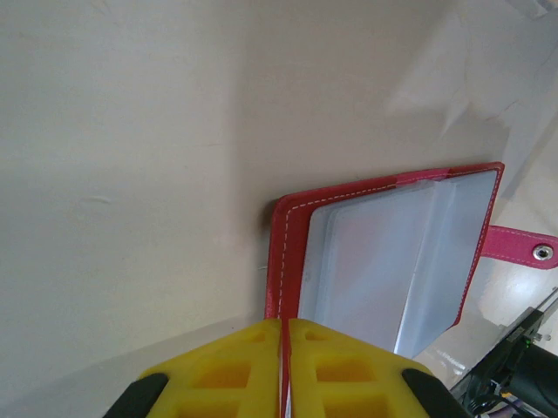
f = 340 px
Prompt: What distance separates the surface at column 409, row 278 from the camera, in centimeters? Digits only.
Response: 14.9

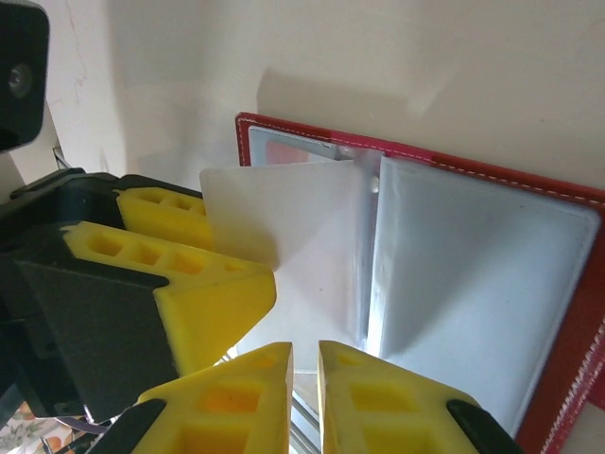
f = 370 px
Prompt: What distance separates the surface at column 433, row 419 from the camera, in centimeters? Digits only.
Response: 5.8

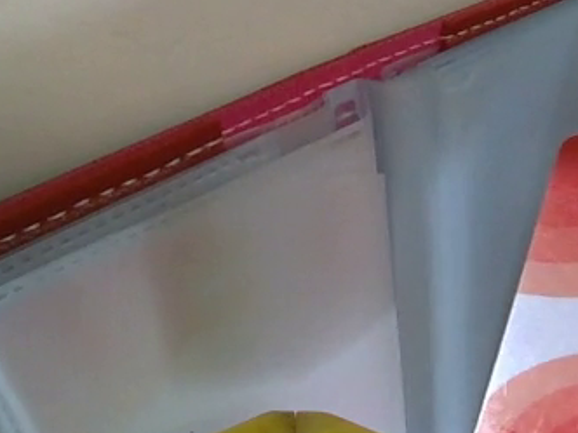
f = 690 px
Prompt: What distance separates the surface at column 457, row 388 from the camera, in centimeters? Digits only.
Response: 13.9

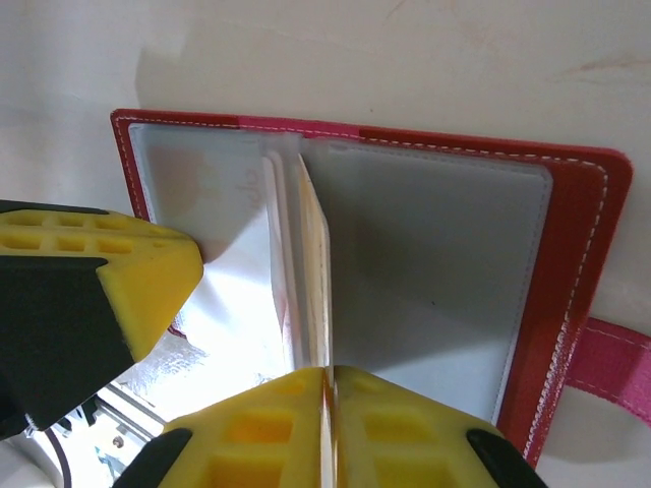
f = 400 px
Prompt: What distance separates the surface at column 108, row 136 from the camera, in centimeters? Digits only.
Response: 16.3

